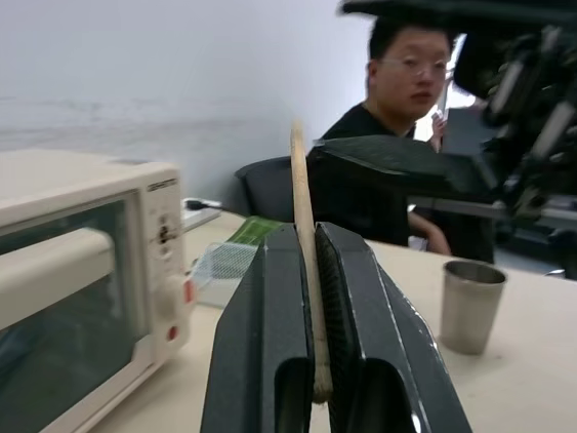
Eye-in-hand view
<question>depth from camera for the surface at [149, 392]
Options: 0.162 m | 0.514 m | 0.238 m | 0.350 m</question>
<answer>0.350 m</answer>
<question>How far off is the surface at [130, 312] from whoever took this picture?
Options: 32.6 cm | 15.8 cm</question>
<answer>32.6 cm</answer>
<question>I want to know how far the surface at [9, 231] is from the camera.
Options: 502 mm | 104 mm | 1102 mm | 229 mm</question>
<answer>229 mm</answer>
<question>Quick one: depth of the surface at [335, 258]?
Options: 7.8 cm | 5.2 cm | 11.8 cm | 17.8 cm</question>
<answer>7.8 cm</answer>
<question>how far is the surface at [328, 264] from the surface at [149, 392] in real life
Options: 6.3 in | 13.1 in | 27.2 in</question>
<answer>13.1 in</answer>
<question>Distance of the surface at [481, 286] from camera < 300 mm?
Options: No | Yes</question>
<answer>No</answer>
